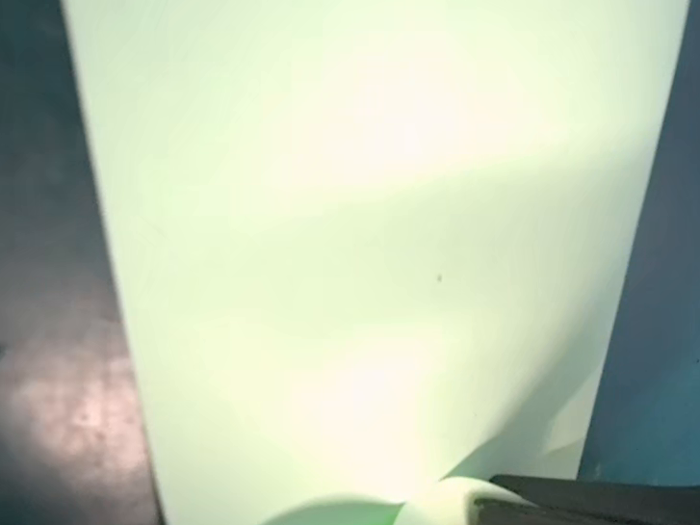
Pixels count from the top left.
<question>Give me the range from the camera to the paper at <370, 185>. Report lengths in m.</question>
<answer>0.084 m</answer>
<question>Between the spot at <395, 96> and the spot at <518, 354>, what's closest to the camera?</question>
<answer>the spot at <395, 96></answer>
<question>Relative to the camera, is the spot at <521, 196> nearer than the spot at <264, 146>? (Y/N)</question>
<answer>N</answer>
<question>Now find how far the spot at <264, 146> is from the spot at <395, 96>. Report lengths in m.</question>
<answer>0.018 m</answer>
<question>Camera-to-spot at <483, 108> range, in m?</question>
<answer>0.091 m</answer>
